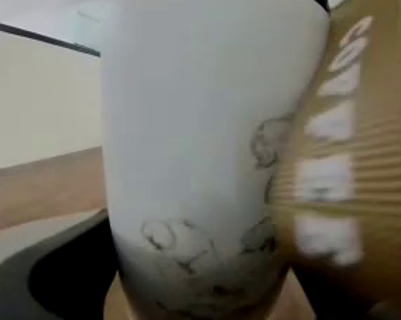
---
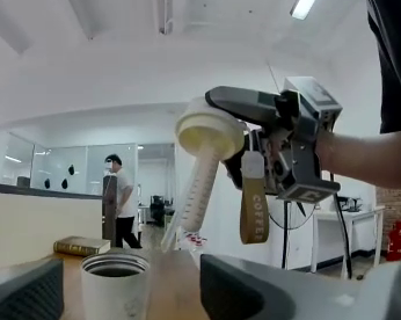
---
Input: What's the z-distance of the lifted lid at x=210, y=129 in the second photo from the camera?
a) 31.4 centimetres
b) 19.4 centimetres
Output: b) 19.4 centimetres
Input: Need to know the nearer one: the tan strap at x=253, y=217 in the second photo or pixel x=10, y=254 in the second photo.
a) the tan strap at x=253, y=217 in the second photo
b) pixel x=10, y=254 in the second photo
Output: a) the tan strap at x=253, y=217 in the second photo
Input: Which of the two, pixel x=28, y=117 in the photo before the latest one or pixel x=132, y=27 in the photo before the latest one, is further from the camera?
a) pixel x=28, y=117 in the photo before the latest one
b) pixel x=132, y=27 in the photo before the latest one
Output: a) pixel x=28, y=117 in the photo before the latest one
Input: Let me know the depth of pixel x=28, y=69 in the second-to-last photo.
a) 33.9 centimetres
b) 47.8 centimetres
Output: a) 33.9 centimetres
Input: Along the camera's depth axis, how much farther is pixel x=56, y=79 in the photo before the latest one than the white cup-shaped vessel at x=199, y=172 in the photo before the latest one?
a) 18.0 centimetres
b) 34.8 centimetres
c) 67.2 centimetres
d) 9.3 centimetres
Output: b) 34.8 centimetres
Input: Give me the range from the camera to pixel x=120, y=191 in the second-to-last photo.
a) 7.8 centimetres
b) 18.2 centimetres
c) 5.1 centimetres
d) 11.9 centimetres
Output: a) 7.8 centimetres
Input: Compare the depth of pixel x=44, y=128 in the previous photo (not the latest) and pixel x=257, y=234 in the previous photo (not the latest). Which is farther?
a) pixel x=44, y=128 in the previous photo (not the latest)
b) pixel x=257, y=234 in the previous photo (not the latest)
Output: a) pixel x=44, y=128 in the previous photo (not the latest)
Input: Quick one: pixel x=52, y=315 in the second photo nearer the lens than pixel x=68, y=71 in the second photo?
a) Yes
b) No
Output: a) Yes
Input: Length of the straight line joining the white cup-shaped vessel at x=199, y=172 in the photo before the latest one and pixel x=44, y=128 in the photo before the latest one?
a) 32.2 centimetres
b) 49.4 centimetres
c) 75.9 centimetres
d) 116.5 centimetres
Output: b) 49.4 centimetres
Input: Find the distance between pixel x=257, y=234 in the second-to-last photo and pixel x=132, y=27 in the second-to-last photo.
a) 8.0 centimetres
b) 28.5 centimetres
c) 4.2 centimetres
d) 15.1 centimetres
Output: a) 8.0 centimetres
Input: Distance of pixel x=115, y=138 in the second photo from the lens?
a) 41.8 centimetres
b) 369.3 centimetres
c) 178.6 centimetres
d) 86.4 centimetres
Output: b) 369.3 centimetres
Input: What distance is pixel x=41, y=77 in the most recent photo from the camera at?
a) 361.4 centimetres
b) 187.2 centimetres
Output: b) 187.2 centimetres
